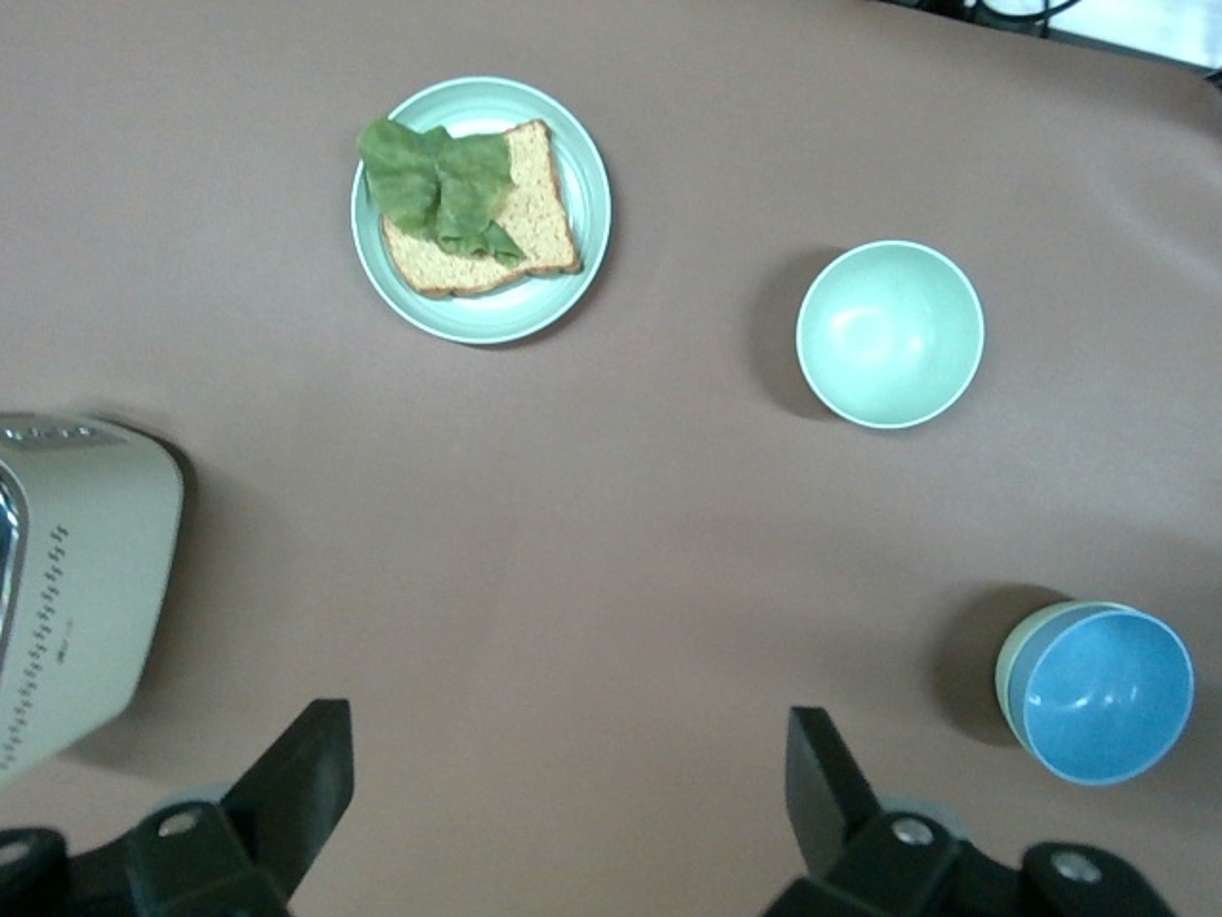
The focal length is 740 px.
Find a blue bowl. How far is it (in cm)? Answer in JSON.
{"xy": [1112, 696], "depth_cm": 57.2}
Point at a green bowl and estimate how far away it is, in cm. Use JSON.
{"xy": [1007, 669], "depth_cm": 55.2}
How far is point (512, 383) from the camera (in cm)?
59.6
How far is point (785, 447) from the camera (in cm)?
59.4
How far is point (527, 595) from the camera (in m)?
0.61
